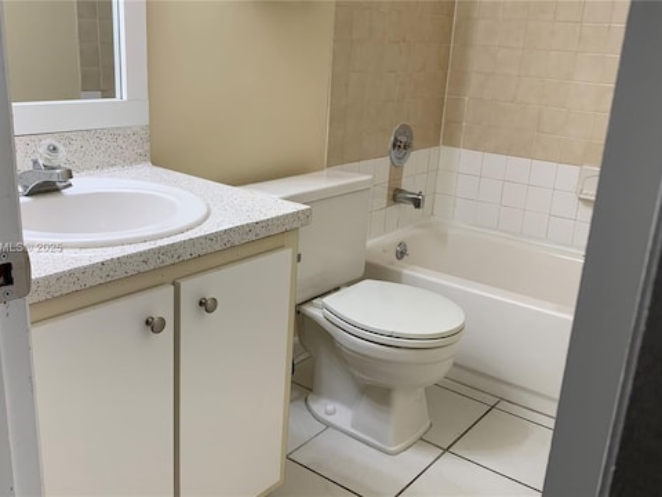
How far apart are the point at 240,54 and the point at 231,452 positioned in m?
1.12

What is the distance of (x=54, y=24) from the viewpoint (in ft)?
5.27

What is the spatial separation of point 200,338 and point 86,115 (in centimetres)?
64

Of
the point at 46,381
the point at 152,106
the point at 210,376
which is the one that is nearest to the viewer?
the point at 46,381

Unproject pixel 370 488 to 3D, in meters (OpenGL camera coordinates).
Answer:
(0.11, -0.68, -1.97)

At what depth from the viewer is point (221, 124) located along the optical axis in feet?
6.68

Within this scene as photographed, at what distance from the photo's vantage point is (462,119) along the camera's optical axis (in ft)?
10.1

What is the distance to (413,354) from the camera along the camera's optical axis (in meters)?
1.98

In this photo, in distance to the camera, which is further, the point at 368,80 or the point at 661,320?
the point at 368,80

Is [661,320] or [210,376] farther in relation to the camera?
[210,376]

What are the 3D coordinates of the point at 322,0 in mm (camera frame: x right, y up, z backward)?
(-29, 811, -2265)

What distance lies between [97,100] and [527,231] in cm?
199

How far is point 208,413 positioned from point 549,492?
1100mm

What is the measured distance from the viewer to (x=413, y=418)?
2.20 metres

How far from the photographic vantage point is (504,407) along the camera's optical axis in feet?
8.05

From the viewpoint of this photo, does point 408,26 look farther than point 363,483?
Yes

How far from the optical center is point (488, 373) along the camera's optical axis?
2517 millimetres

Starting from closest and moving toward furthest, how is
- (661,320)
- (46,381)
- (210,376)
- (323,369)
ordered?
(661,320) → (46,381) → (210,376) → (323,369)

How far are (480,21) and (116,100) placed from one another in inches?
70.6

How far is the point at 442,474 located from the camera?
204cm

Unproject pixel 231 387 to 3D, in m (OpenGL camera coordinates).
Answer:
(-0.22, -0.31, -1.55)

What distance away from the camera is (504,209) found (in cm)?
308

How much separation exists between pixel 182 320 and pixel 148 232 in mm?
201
